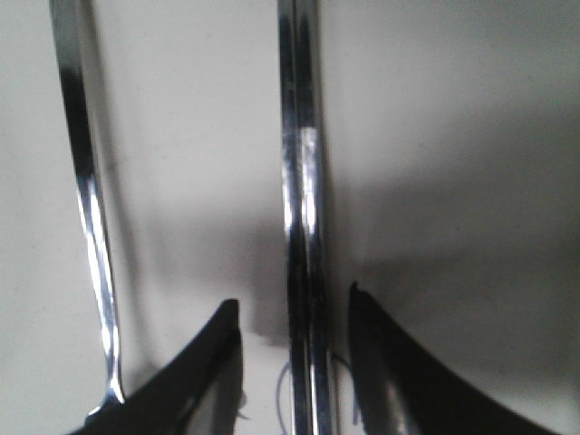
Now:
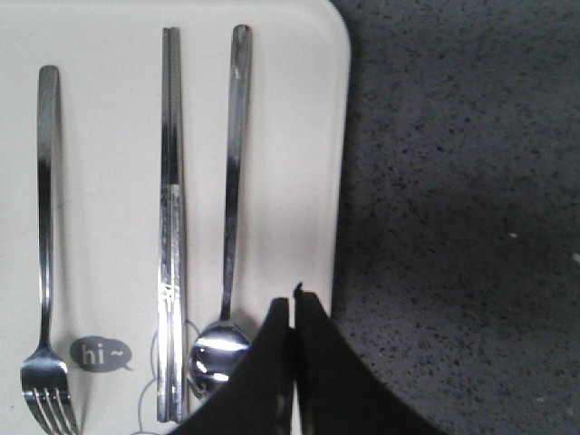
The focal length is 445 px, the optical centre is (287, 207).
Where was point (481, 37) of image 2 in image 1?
out of view
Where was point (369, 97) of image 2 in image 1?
out of view
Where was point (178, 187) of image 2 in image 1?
[315, 131]
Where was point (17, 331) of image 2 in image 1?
[72, 357]
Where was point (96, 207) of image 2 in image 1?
[170, 167]
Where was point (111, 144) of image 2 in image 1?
[184, 53]
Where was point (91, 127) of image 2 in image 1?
[146, 22]
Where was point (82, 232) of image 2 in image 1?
[151, 210]
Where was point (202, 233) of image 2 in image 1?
[358, 210]
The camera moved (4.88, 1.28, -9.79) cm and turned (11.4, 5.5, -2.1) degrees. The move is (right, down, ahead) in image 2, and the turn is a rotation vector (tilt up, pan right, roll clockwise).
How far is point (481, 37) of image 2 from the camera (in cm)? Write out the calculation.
Same point in image 1: out of view, so can't triangulate
Depth by eye ≈ 20.6 cm
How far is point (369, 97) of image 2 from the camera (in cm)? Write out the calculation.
Same point in image 1: out of view, so can't triangulate
Depth by eye ≈ 21.1 cm
